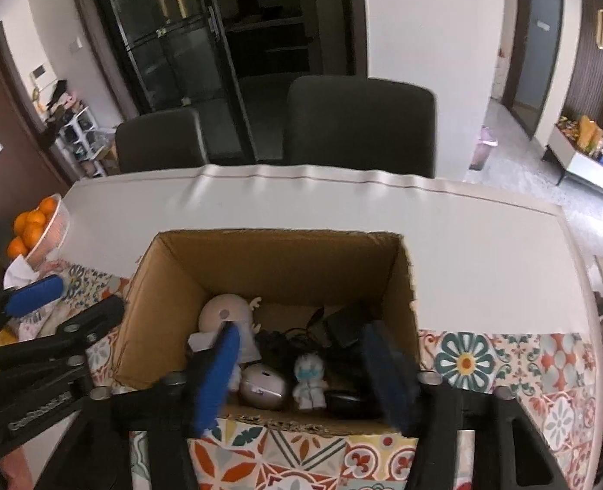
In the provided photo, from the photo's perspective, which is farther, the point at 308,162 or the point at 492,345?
the point at 308,162

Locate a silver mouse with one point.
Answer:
(264, 388)

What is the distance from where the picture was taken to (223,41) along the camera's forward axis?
1.047 meters

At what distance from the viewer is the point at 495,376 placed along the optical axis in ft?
0.799

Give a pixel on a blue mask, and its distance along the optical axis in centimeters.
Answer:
(310, 381), 23.8 centimeters

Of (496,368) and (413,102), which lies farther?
(413,102)

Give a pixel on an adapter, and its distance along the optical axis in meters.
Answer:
(341, 326), 0.279 meters

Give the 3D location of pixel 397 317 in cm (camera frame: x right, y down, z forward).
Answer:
(8.1, 6.1, 21.1)

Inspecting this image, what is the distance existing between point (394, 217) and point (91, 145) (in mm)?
2057

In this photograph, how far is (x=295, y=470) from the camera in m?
0.220

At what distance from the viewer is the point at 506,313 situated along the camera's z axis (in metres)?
0.289

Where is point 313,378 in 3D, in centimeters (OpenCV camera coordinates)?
(1.2, 13.1, 24.0)

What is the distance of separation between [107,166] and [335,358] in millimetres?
2087

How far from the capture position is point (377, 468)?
0.209m

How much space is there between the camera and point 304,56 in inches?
101.15

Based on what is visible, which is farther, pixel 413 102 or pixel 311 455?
pixel 413 102

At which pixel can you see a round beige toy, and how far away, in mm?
[224, 311], 298 mm

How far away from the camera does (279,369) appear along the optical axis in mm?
271

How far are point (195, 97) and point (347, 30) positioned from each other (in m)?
0.995

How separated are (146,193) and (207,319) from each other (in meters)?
0.417

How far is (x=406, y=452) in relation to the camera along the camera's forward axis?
21.5 cm

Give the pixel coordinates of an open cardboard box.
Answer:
[271, 241]
